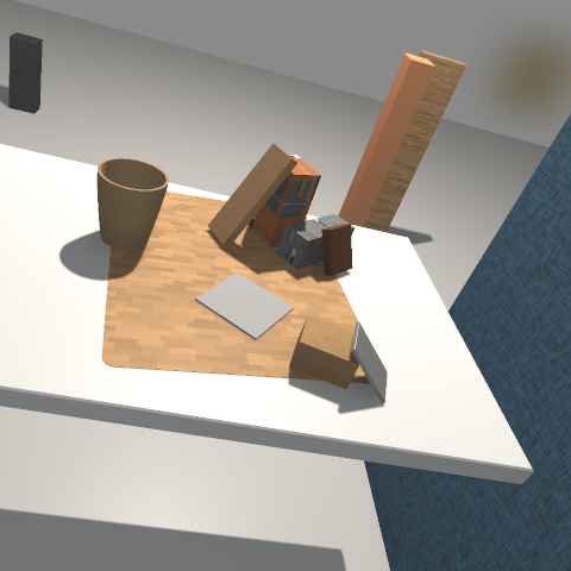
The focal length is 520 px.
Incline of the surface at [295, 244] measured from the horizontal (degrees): 90°
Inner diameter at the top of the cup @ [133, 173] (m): 0.088 meters
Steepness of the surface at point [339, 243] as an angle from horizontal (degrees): 62°
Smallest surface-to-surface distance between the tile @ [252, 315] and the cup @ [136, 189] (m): 0.122 meters
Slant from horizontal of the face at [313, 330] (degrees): 0°
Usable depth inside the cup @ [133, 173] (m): 0.101 meters
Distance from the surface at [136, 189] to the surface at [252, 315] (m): 0.222 meters
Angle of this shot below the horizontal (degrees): 33°
